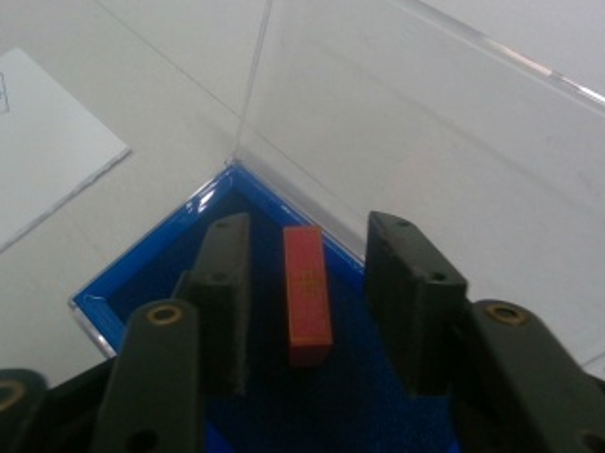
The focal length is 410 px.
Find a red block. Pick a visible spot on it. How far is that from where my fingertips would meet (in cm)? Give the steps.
Where the fingertips would meet: pixel (303, 256), depth ≈ 11.2 cm
Red block: pixel (307, 292), depth ≈ 9.8 cm
Forward = object depth − fingertip depth = 9.8 − 11.2 = -1.4 cm
Right of the fingertips ≈ 0.0 cm
Down from the fingertips ≈ 0.8 cm
Straight-line distance = √(forward² + right² + down²) = √((-1.4)² + 0.0² + 0.8²) = 1.6 cm
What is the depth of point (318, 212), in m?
0.180
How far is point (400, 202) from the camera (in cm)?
18.1
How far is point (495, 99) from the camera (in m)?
0.206
